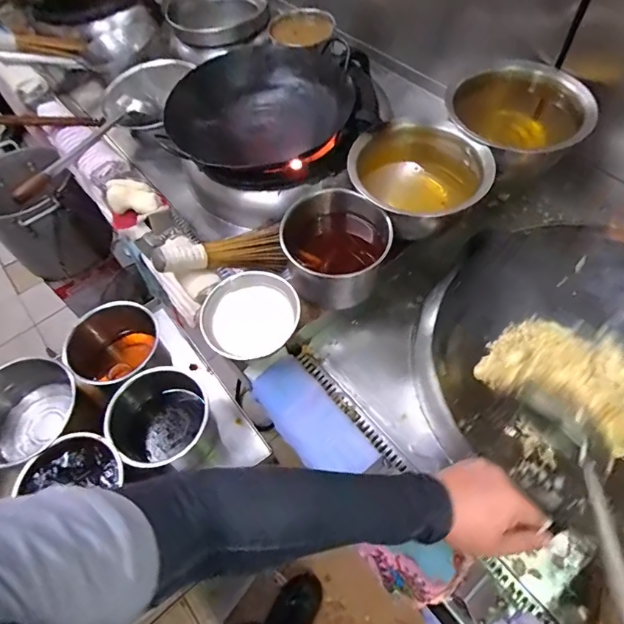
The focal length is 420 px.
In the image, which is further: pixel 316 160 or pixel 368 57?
pixel 368 57

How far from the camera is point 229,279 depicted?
0.765m

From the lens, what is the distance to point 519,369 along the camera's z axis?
23.14 inches

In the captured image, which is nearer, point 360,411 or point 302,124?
point 360,411

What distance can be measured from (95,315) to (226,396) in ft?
0.943

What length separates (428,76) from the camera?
1.184m

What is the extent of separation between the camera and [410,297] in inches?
35.35

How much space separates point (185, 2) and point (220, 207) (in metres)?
0.718

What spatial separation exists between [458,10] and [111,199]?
3.229 ft

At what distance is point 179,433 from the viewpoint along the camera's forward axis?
2.407 feet

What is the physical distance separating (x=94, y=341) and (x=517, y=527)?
75.2 cm

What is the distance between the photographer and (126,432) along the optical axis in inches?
29.55

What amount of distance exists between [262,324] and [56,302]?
5.539 ft

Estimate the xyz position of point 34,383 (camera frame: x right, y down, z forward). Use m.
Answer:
(-0.488, 0.125, 0.744)

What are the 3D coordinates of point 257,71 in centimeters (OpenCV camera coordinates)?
(-14.2, -62.4, 109.6)

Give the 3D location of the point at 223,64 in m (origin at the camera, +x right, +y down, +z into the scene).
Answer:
(-0.228, -0.637, 1.090)

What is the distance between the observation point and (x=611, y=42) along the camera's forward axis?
857 mm

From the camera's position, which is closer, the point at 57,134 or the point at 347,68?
the point at 347,68

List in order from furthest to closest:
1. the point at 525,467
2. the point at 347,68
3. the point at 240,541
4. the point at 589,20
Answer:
the point at 347,68 → the point at 589,20 → the point at 525,467 → the point at 240,541

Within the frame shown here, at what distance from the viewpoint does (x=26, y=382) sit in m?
0.739

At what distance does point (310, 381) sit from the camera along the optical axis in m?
0.719

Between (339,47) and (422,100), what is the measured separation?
0.278 metres

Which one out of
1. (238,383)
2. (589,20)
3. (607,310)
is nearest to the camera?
(607,310)
